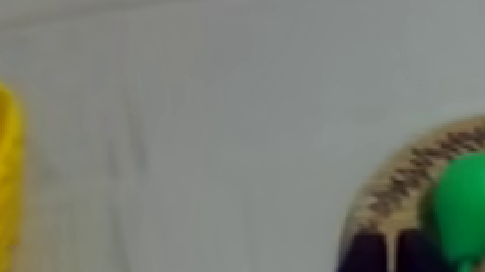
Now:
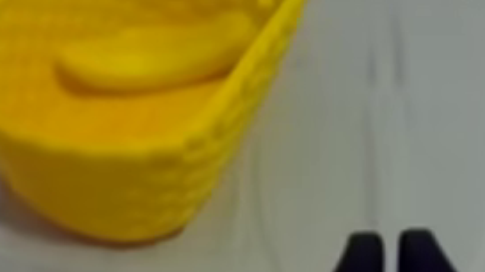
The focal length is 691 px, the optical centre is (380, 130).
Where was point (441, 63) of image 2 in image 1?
[176, 136]
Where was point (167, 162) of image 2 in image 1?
out of view
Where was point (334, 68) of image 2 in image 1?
[77, 171]
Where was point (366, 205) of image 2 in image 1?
out of view
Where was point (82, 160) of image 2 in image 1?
out of view
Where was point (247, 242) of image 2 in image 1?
out of view
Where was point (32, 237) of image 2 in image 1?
out of view
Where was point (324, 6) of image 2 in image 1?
[57, 105]
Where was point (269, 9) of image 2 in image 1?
out of view
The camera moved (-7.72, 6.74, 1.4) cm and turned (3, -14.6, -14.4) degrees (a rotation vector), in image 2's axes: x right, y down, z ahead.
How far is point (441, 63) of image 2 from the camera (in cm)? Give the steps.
In image 1: (176, 136)
Lens distortion: too large to triangulate
Depth by eye ≈ 57.6 cm
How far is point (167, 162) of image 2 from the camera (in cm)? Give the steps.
In image 1: out of view, so can't triangulate
Depth by eye ≈ 34.0 cm
